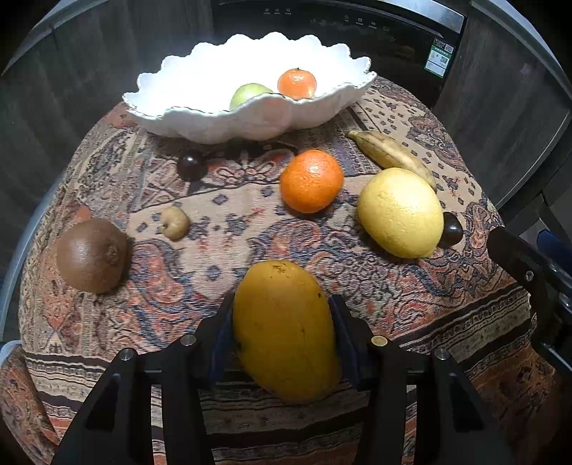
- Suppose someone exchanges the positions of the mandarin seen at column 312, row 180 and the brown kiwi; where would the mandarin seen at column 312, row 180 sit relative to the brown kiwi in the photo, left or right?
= left
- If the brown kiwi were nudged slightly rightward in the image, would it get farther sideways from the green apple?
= no
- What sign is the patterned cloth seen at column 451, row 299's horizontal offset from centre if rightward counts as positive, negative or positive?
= positive
